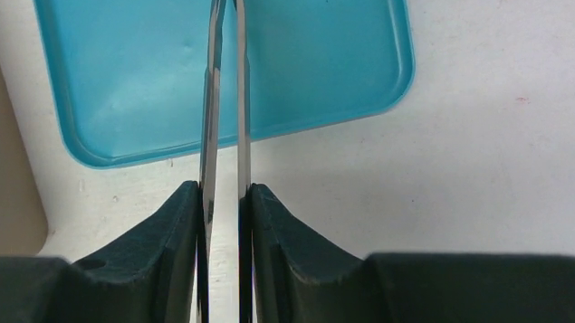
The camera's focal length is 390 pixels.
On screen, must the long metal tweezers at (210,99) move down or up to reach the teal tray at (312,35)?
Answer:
Up.
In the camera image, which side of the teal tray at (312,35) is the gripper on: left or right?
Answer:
Left.
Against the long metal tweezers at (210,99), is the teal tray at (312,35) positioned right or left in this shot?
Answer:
Right.
